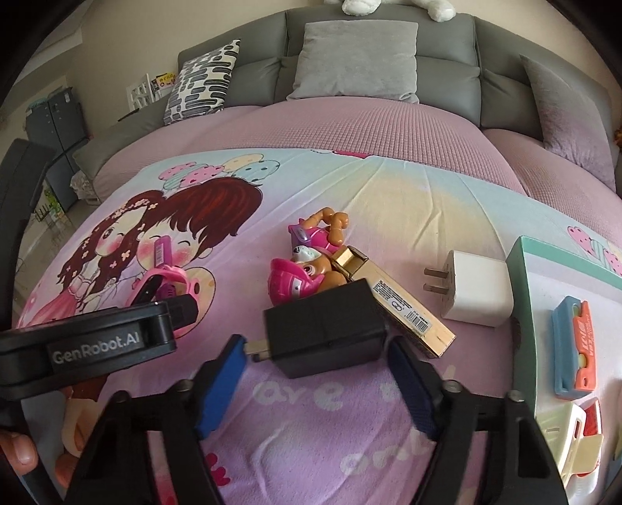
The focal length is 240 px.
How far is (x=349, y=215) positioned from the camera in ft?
0.628

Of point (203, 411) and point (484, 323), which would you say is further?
point (484, 323)

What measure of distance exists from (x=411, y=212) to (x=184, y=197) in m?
0.248

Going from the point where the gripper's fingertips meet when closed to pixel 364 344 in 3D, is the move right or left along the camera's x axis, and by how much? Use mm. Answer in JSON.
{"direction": "right", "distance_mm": 19}

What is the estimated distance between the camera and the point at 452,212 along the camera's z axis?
18.5 cm

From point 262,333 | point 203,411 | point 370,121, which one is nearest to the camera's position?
point 203,411

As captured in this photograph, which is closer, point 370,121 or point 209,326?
point 209,326

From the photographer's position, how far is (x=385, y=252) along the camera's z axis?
0.538ft

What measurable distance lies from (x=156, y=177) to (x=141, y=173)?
11.8 cm

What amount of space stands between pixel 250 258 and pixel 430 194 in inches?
6.98

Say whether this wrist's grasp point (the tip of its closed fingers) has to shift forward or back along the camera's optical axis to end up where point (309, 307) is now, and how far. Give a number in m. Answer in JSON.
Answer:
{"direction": "back", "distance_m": 0.025}

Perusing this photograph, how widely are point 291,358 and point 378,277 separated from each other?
0.062 m

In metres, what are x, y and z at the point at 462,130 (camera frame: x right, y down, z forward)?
(0.326, -0.320, 0.386)

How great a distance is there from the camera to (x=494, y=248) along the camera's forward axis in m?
0.155

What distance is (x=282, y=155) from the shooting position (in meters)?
0.291

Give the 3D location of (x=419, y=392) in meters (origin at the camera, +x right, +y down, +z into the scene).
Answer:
(0.038, 0.043, 0.074)

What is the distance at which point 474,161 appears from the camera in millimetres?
285

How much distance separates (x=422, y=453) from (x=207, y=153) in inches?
18.95

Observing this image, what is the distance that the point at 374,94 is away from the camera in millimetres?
527

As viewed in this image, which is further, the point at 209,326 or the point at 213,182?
the point at 213,182

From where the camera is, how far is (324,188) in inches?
8.69

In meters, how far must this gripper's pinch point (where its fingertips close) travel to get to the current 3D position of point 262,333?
0.034

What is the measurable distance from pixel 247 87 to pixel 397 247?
1.023 m

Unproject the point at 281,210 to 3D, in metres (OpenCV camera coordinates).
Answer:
(-0.030, -0.056, 0.204)

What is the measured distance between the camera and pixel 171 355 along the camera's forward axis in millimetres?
131

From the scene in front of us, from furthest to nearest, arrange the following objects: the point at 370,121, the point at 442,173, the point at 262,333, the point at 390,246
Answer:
the point at 370,121 > the point at 442,173 > the point at 390,246 > the point at 262,333

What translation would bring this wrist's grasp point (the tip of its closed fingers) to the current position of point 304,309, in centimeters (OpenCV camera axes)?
(-0.6, -2.1, -2.5)
